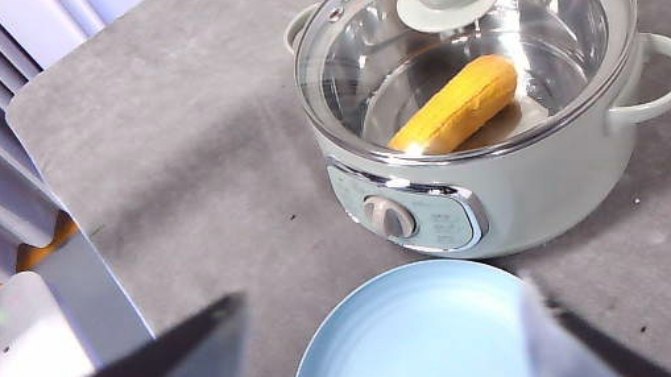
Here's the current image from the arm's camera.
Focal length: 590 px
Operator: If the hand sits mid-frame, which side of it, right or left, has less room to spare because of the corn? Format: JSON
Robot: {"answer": "right"}
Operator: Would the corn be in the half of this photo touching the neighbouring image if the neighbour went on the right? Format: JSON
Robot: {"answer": "yes"}
